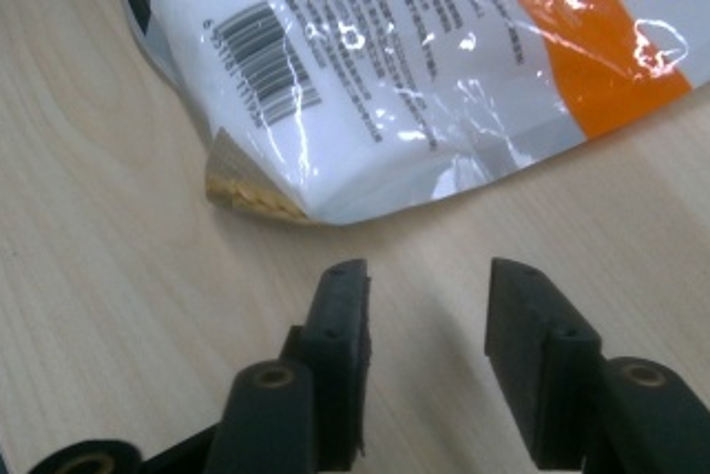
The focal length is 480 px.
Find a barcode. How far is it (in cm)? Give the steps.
Location: (253, 43)
Edges: (241, 76), (292, 51)
Apparent size = √((292 - 241)² + (76 - 51)²) = 57 px
Physical size ≈ 1.5 cm
Distance = focal length × physical size / apparent size = 480 × 1.5 / 57 = 12.6 cm
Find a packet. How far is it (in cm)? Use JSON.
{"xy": [377, 105], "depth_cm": 12.6}
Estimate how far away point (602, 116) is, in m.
0.141
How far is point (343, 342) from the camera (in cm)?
7.2
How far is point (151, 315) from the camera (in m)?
0.127
